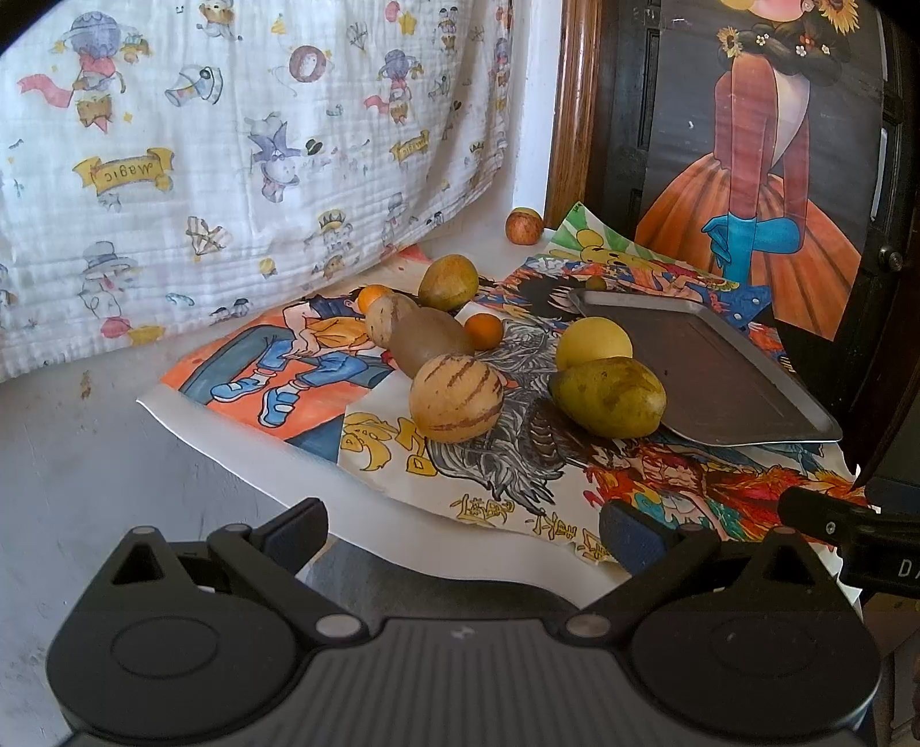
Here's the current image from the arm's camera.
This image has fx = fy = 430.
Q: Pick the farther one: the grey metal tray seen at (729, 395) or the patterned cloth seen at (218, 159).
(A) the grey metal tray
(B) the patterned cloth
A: A
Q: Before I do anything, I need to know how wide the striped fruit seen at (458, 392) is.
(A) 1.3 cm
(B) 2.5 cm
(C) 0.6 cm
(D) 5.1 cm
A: D
